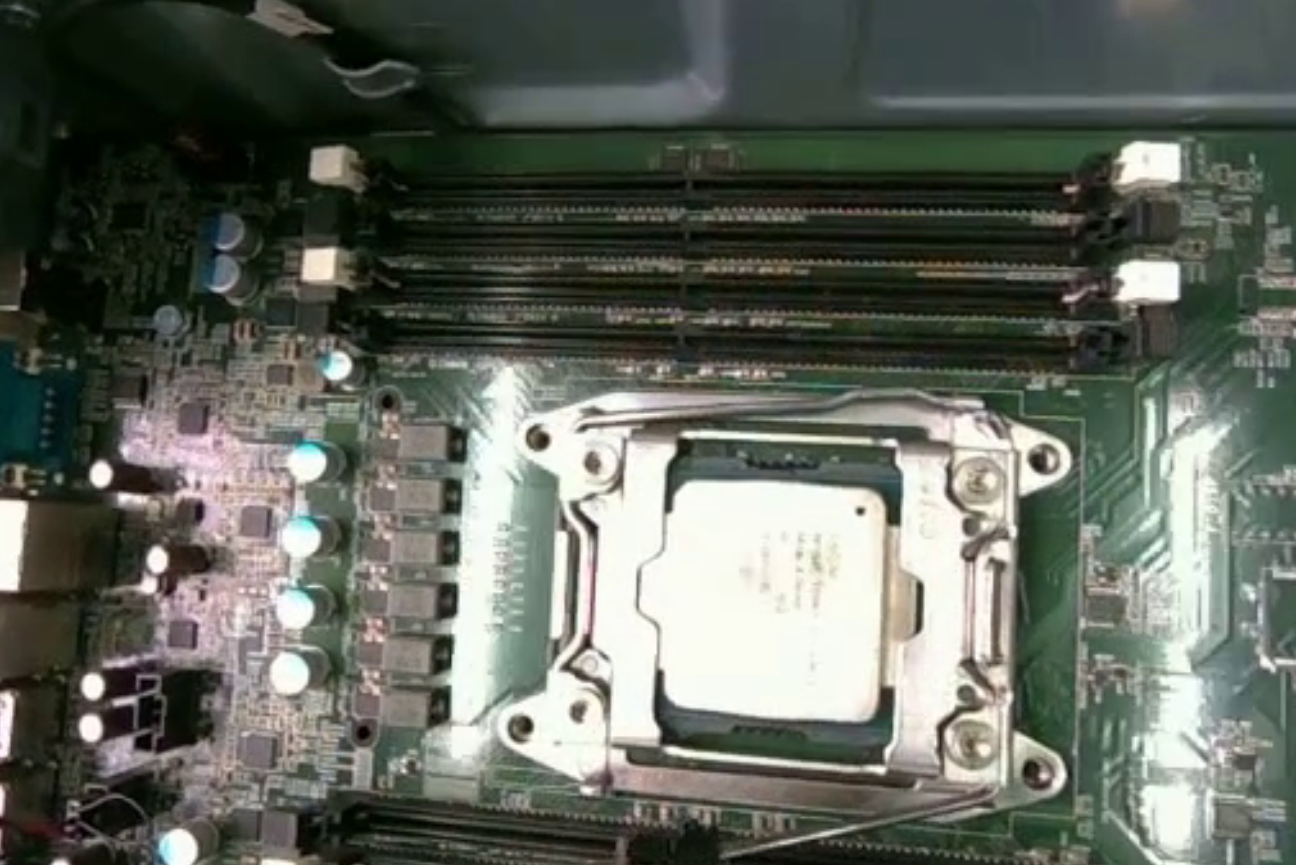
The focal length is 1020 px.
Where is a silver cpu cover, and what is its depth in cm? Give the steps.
Pixel: (935, 486)
Opposite edges: (758, 803), (768, 395)
Span in pixels = √((768 - 758)² + (803 - 395)²) = 408 px
True span ≈ 7.5 cm
Depth = focal length · true span / span in pixels = 1020 · 7.5 / 408 = 18.8 cm
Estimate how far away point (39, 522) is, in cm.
19.0
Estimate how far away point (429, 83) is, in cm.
19.7
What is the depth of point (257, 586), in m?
0.208
